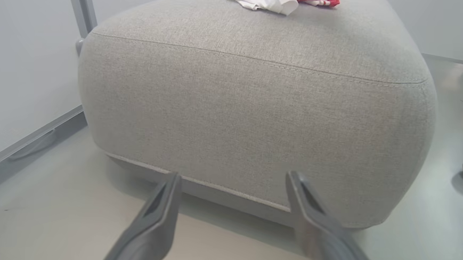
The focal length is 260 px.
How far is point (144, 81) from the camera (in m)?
0.35
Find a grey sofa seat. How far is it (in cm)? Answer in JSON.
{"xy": [237, 95], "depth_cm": 31.4}
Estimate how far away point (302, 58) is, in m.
0.30
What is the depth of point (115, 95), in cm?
38.6
